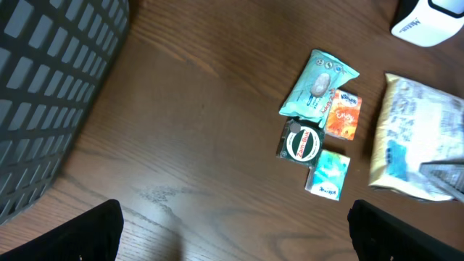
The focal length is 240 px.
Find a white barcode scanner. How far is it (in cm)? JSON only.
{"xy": [429, 19], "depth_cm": 37.6}
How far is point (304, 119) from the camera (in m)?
0.384
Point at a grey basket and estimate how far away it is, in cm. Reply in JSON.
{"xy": [63, 35], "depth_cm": 20.8}
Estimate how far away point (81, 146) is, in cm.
36.1
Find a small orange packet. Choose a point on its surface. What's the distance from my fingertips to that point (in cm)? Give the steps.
Where the fingertips would meet: at (231, 214), depth ≈ 9.5 cm
Small orange packet: at (345, 109), depth ≈ 38.0 cm
Forward = object depth - fingertip depth = 38.0 - 9.5 = 28.5 cm
Right of the fingertips ≈ 18.2 cm
Down from the fingertips ≈ -6.9 cm
Distance = √(forward² + right² + down²) = √(28.5² + 18.2² + (-6.9)²) = 34.5 cm
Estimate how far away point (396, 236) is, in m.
0.068
